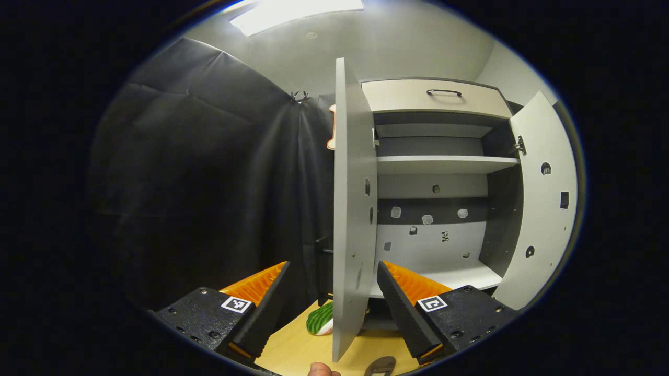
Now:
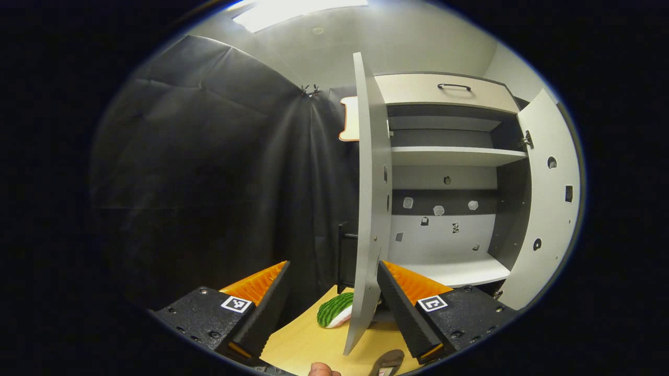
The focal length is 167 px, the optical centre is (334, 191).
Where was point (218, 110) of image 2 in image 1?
[205, 118]
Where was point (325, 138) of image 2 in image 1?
[313, 146]
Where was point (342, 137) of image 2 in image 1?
[329, 145]
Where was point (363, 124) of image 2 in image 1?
[340, 136]
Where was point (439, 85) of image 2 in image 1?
[428, 91]
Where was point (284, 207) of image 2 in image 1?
[270, 216]
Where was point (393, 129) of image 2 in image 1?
[379, 138]
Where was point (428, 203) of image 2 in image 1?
[417, 213]
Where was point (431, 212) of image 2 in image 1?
[420, 221]
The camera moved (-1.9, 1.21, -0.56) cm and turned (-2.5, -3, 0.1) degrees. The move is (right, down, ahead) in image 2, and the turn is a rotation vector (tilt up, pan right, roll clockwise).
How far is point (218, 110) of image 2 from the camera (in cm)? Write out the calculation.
Match in image 1: (205, 118)
Lens distortion: too large to triangulate
Depth by eye ≈ 34.0 cm
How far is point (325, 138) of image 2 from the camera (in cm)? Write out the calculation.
Match in image 1: (313, 146)
Lens distortion: too large to triangulate
Depth by eye ≈ 77.8 cm
